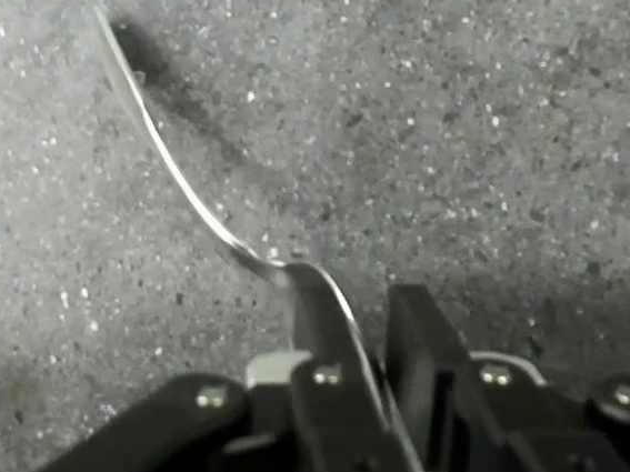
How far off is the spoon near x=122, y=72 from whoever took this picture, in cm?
about 26.3 cm

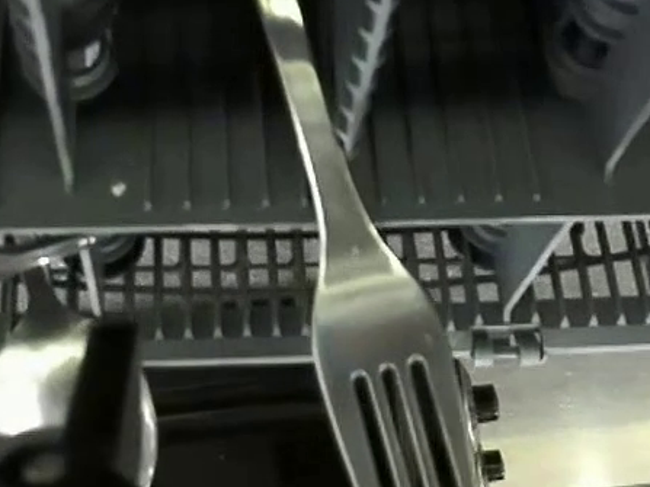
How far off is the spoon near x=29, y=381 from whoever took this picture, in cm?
about 25.1 cm

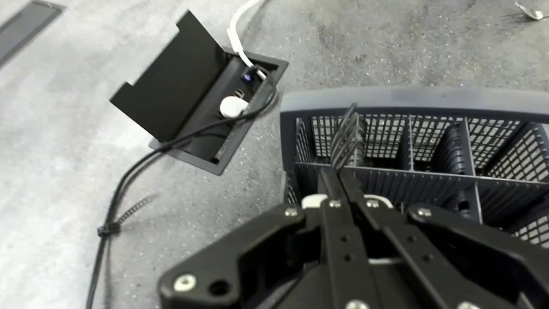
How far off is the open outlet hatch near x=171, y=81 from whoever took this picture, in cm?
about 49.8 cm

